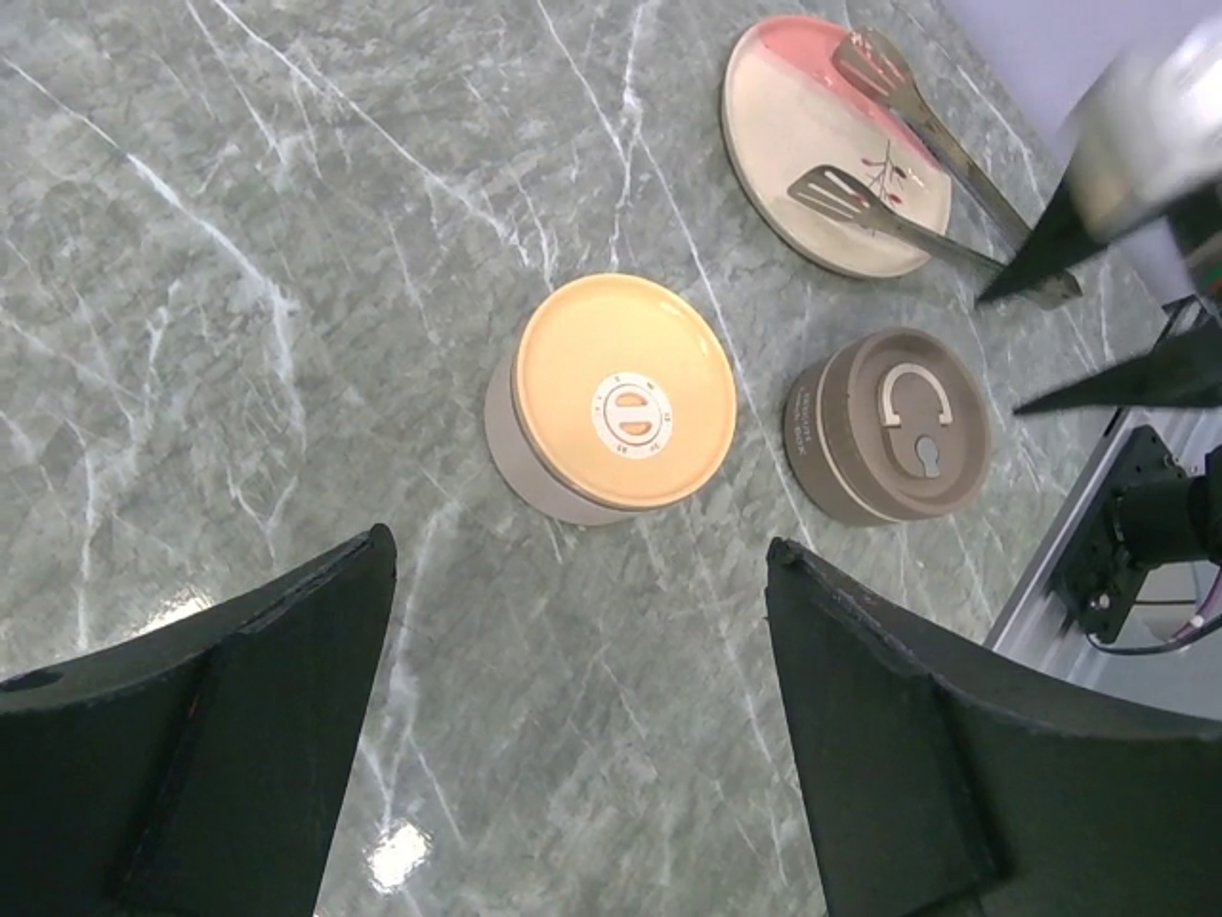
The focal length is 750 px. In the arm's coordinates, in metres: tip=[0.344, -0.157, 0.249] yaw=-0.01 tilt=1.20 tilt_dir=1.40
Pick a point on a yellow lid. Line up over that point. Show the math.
Yellow lid: pixel (621, 371)
Spot straight below the gripper: (404, 625)
Error right in the picture ~ 0.080 m
Error up in the picture ~ 0.117 m
Picture right, in the arm's axes = (cos(yaw), sin(yaw)) = (cos(-0.01), sin(-0.01)) = (1.000, -0.010)
Picture up, in the arm's axes = (-sin(yaw), cos(yaw)) = (0.010, 1.000)
Move = error right * picture right + error up * picture up = 0.080 * (1.000, -0.010) + 0.117 * (0.010, 1.000) = (0.081, 0.116) m
Goal = tip + move = (0.344, -0.157) + (0.081, 0.116) = (0.425, -0.041) m
Distance to move = sqrt(0.081**2 + 0.116**2) = 0.141 m
Lined up already (within 0.02 m)? 0.141 >= 0.02, so no
